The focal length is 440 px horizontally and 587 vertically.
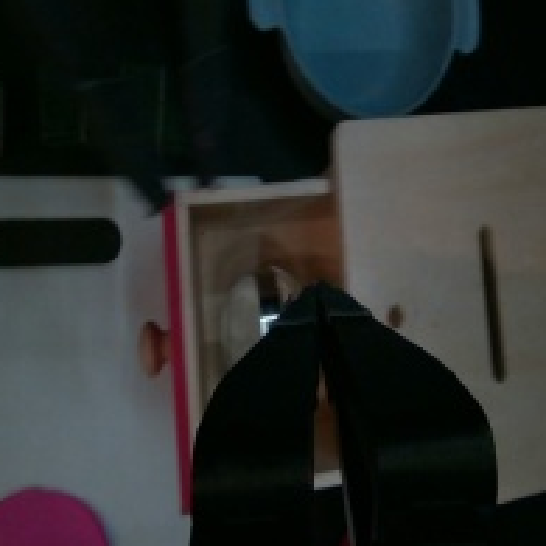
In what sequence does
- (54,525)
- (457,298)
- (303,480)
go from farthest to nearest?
(54,525) > (457,298) > (303,480)

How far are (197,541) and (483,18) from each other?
38.4cm

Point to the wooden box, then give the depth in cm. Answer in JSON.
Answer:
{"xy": [483, 264], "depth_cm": 22.3}

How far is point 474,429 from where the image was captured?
7.1 cm

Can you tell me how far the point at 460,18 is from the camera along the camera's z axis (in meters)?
0.295

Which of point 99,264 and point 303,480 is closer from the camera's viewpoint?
point 303,480

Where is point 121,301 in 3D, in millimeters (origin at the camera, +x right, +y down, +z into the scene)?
(-99, 14, 291)

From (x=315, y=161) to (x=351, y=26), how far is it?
84 mm

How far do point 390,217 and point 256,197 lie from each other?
0.221 ft

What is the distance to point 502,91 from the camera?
0.347 m

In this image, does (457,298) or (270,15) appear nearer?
(457,298)

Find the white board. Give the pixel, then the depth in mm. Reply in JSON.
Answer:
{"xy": [21, 376], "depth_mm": 279}

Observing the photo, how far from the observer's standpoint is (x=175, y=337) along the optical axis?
0.207 meters

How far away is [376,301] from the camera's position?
209 mm

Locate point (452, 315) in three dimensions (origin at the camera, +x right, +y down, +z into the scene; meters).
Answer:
(0.089, 0.016, 0.214)

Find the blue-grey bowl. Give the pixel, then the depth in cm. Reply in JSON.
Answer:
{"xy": [368, 12], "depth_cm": 32.8}

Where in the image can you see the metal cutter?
[267, 292]

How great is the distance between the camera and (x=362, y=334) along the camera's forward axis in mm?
103

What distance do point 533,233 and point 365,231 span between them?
0.095 meters

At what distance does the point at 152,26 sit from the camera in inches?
12.13

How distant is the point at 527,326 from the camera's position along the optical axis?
0.222 meters
